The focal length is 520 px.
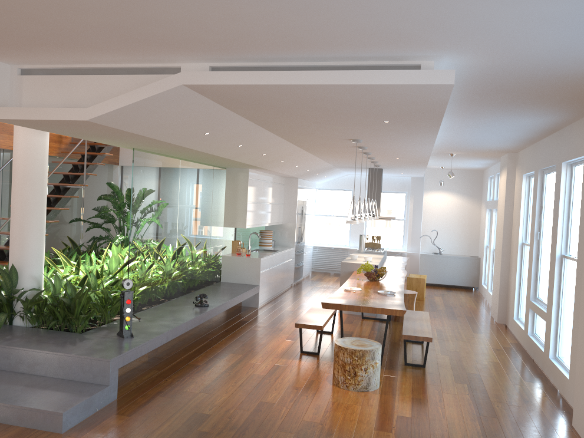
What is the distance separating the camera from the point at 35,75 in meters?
4.02

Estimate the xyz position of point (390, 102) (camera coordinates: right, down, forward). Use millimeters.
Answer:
(724, -859, 3847)

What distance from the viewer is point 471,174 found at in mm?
12100

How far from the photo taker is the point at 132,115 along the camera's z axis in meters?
3.95

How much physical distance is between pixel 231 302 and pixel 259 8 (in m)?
5.19

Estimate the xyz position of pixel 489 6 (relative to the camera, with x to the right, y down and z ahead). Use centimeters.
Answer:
(91, -98, 242)

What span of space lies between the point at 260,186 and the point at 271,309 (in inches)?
86.4

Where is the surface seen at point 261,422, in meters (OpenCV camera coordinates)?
(-0.24, 1.61, 4.13)

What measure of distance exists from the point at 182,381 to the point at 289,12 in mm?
3636

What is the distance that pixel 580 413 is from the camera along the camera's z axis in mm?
4239

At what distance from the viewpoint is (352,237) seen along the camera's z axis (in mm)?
13294

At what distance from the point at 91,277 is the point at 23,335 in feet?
3.32

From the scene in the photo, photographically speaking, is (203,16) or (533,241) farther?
(533,241)

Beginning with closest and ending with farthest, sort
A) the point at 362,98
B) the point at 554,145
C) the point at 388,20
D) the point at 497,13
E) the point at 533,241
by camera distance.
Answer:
the point at 497,13 → the point at 388,20 → the point at 362,98 → the point at 554,145 → the point at 533,241

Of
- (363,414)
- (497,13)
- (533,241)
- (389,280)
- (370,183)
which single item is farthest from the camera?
(370,183)

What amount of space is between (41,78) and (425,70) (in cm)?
286

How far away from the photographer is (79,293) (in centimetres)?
514

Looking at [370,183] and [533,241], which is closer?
[533,241]

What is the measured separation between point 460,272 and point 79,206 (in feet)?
26.5

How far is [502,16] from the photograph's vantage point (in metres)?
2.54

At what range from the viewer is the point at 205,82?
3.56 metres

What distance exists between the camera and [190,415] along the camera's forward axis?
13.8 feet

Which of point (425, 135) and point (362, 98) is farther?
point (425, 135)
